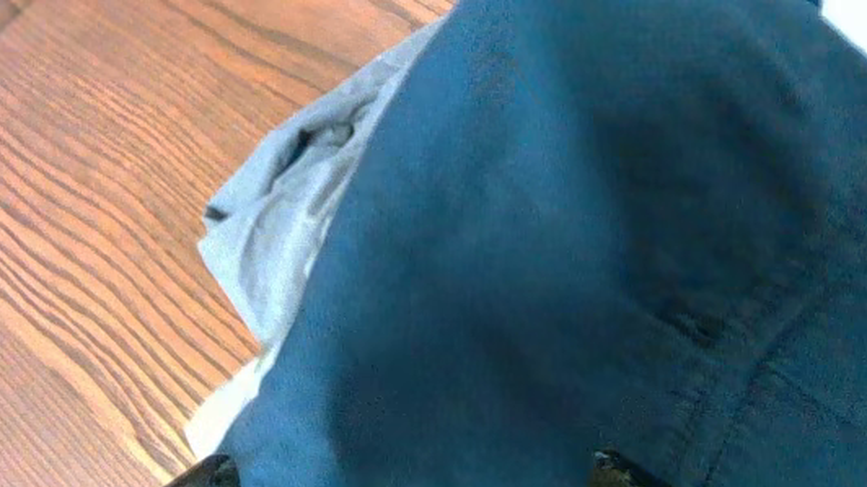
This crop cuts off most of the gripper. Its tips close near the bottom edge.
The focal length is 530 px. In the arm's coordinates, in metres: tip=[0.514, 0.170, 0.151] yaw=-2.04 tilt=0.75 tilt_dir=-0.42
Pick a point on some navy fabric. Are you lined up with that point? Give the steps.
Navy fabric: pixel (623, 274)
Where the gripper would land, going straight down: (420, 470)
Error right in the image: about 0.069 m
Error up in the image: about 0.064 m
Image right, in the arm's axes = (cos(yaw), sin(yaw)) = (cos(-2.04), sin(-2.04)) = (-0.452, -0.892)
Image up, in the arm's axes = (-sin(yaw), cos(yaw)) = (0.892, -0.452)
Move = error right * image right + error up * image up = 0.069 * (-0.452, -0.892) + 0.064 * (0.892, -0.452) = (0.026, -0.090) m
Goal = tip + move = (0.514, 0.170) + (0.026, -0.090) = (0.540, 0.080) m
Length of the move = sqrt(0.026^2 + (-0.090)^2) = 0.094 m
Lined up (within 0.02 m)? 0.094 >= 0.02, so no
